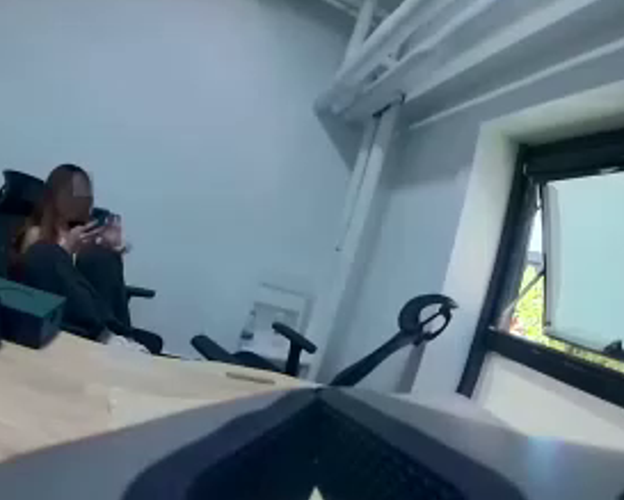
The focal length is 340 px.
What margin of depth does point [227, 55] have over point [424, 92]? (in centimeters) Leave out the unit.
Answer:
34
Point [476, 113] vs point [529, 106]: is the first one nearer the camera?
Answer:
No
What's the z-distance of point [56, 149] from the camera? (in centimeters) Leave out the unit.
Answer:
171
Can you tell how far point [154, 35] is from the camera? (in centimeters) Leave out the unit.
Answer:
184
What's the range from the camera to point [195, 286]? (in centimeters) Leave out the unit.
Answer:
204
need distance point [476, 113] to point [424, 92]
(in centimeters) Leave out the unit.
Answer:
37
